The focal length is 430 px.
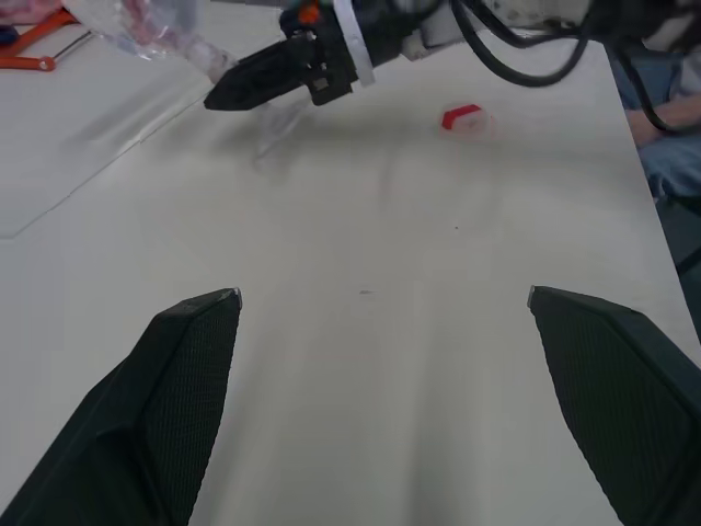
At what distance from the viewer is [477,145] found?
0.332 meters

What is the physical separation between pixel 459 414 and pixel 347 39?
0.223 meters

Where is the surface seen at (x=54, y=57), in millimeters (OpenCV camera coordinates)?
(-330, -233, 466)

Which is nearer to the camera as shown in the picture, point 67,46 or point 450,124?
point 450,124

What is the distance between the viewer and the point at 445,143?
1.098ft

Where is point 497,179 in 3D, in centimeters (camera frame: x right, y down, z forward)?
(10.1, -6.3, 30.2)

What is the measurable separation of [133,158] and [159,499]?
0.316m

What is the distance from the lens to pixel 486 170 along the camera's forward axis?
309 millimetres

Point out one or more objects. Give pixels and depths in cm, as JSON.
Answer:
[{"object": "small red-and-white cap", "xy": [464, 117], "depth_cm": 35.8}]

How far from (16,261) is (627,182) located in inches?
15.70

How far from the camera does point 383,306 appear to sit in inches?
8.80

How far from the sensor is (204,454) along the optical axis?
0.077 metres

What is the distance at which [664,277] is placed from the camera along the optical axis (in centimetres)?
24.0

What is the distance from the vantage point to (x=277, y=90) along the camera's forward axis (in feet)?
0.968

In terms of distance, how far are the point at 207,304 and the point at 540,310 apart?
0.075m

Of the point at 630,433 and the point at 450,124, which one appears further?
the point at 450,124

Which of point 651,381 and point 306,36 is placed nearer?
point 651,381

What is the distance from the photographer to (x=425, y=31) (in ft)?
0.882
